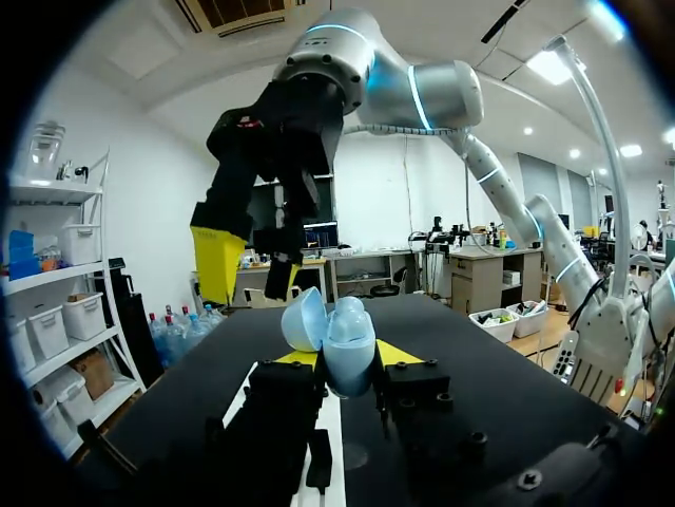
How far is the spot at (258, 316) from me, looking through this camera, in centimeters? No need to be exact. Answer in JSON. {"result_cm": 65}
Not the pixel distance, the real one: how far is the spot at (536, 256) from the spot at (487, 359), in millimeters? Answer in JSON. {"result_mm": 2188}
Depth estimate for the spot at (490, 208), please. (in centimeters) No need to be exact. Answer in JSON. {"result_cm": 288}
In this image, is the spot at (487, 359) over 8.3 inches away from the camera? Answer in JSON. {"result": true}
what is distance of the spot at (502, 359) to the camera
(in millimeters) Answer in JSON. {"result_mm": 290}
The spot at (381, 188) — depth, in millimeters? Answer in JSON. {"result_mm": 2914}
